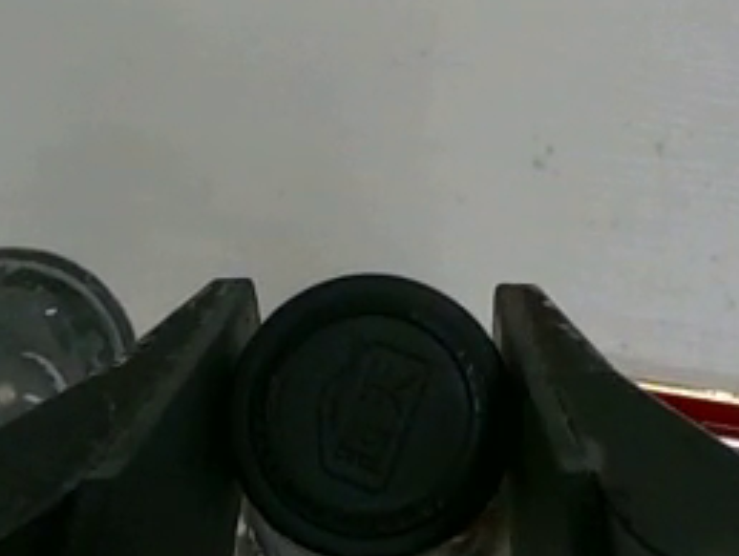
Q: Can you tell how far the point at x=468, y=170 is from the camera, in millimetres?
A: Estimated at 395 millimetres.
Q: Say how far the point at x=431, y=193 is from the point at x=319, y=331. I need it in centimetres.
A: approx 27.1 centimetres
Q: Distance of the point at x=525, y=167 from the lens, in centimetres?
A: 39.6 centimetres or so.
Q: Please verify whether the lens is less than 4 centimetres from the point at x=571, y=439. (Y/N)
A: N
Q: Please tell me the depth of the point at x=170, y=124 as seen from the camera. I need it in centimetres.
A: That's 39.9 centimetres.
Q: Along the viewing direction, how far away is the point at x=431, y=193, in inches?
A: Somewhere near 15.4 inches.
